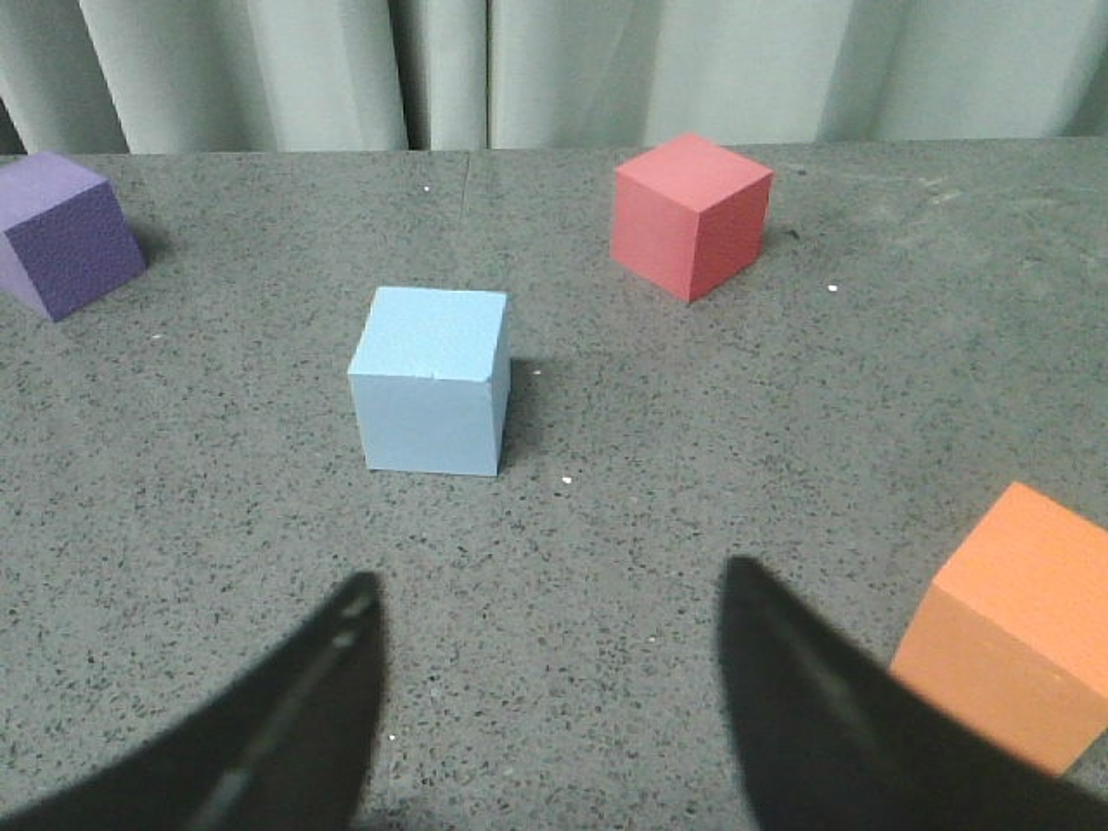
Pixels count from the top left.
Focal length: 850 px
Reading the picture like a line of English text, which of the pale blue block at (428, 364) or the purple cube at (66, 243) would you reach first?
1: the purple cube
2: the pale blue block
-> 1
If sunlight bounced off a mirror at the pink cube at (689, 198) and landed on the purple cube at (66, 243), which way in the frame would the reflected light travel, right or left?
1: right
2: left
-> 2
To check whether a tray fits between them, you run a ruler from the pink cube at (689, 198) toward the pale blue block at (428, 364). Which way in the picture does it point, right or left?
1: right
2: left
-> 2
